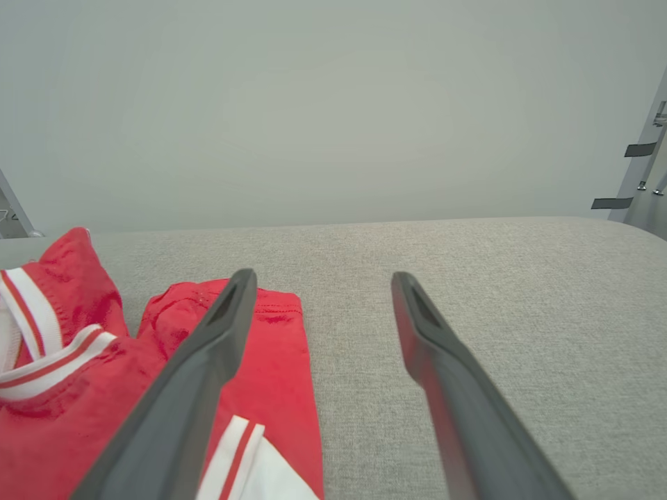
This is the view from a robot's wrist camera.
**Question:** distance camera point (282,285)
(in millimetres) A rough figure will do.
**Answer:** 306 mm.

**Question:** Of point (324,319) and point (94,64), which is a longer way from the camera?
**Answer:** Point (94,64).

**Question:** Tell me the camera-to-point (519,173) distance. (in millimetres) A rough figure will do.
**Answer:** 590 mm.

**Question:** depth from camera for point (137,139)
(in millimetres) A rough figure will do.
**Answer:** 594 mm.

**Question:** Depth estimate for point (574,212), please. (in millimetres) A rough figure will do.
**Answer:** 622 mm.

